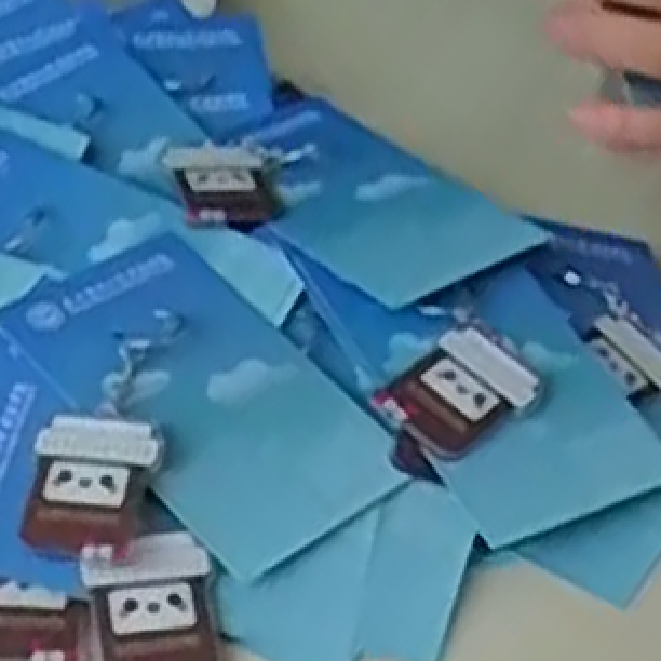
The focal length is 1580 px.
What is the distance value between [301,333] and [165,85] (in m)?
0.163

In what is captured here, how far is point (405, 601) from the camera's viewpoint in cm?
49.3

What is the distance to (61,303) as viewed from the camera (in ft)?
1.828

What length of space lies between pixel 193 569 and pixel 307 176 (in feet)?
0.645

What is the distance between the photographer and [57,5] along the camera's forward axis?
712 millimetres

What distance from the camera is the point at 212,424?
526 millimetres

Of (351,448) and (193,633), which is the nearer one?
(193,633)

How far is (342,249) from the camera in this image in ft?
1.944

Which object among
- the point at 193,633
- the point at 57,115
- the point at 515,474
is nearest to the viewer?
the point at 193,633

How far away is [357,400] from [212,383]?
50 millimetres

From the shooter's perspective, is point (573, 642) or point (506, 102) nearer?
point (573, 642)

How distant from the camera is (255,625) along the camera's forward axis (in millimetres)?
483

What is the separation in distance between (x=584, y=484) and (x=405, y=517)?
0.061 m

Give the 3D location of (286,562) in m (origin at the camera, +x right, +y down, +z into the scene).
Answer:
(-0.014, 0.073, 0.496)

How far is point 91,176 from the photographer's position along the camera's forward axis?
611 millimetres

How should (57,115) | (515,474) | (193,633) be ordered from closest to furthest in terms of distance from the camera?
(193,633), (515,474), (57,115)

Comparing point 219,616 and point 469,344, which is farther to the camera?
point 469,344

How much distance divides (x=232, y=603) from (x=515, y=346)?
150mm

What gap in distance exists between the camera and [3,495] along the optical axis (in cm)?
49.7

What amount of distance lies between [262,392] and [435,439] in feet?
0.202

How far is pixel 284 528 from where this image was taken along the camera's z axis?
0.503 m

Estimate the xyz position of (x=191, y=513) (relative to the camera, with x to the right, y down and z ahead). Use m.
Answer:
(-0.044, 0.058, 0.500)

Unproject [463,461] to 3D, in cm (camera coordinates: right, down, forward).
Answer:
(4.4, 4.4, 52.9)
